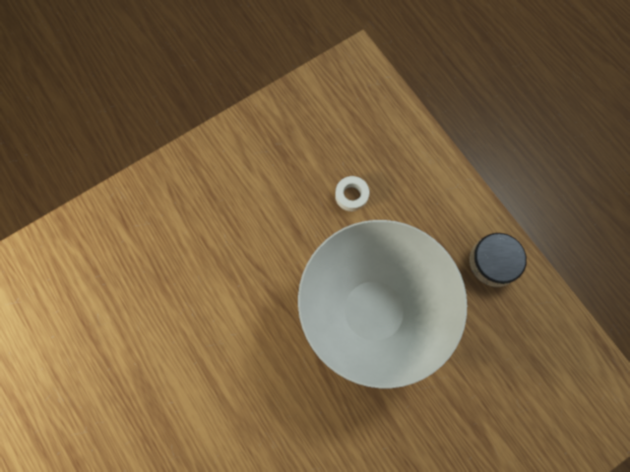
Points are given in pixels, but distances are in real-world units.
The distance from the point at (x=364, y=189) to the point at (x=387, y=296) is 18 cm.
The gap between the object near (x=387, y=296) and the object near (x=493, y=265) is 9 cm.
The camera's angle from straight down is 15°.
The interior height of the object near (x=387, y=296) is 11 cm.
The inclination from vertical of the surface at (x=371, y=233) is 28°.
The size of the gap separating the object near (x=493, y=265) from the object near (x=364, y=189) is 19 cm.
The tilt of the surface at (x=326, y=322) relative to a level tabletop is 55°.
